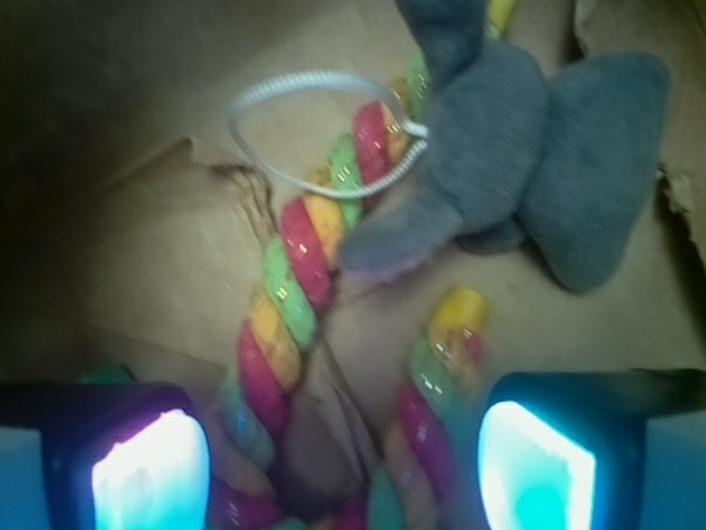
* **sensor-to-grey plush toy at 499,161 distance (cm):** 8.7
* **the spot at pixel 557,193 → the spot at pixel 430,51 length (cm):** 4.4
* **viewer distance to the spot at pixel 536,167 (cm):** 9.0
